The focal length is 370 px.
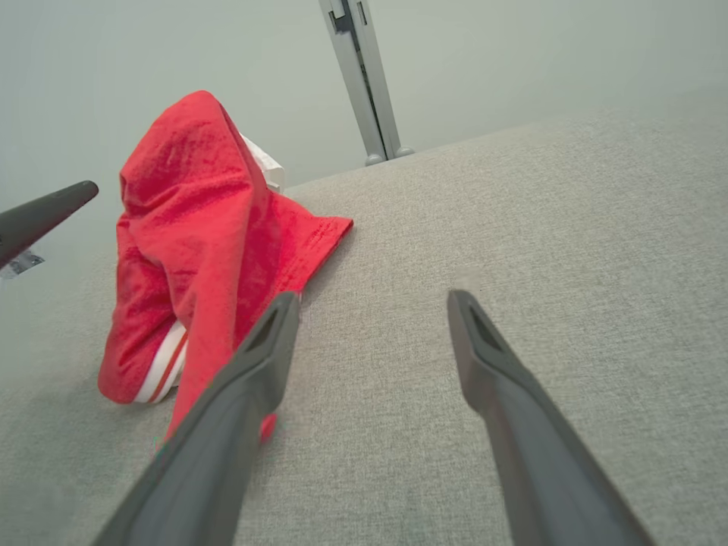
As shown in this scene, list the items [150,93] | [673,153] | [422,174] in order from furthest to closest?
[150,93] > [422,174] > [673,153]

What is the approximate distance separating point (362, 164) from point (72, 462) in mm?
708

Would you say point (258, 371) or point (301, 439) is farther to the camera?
point (301, 439)

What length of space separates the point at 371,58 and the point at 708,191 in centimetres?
58.9

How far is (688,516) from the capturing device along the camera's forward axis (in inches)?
5.54

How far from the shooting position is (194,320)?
21.1 cm

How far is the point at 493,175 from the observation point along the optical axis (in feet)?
1.123

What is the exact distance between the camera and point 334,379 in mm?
222

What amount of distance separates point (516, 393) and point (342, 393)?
0.152m

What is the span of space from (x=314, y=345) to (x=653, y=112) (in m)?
0.397

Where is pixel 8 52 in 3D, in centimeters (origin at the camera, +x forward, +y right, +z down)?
(67.3, -68.9, -42.8)

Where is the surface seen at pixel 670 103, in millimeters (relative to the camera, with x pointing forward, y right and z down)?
(372, 312, -173)

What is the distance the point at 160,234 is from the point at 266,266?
73 millimetres

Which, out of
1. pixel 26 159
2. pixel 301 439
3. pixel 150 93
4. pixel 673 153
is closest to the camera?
pixel 301 439

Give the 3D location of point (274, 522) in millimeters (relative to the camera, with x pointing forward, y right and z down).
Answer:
(179, -43, 122)

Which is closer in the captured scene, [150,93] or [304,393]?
[304,393]

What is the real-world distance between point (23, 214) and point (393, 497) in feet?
0.953

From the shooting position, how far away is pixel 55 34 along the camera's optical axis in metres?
0.656

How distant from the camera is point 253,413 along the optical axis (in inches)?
2.98

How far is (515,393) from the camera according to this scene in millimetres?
76

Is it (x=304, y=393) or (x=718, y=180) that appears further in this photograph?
(x=718, y=180)

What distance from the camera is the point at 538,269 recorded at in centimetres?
24.2

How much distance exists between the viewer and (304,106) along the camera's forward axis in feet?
2.423
